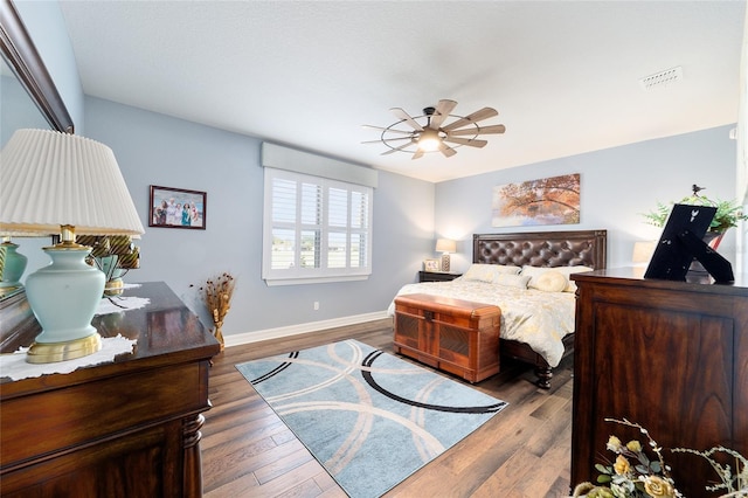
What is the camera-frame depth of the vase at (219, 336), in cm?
335.5
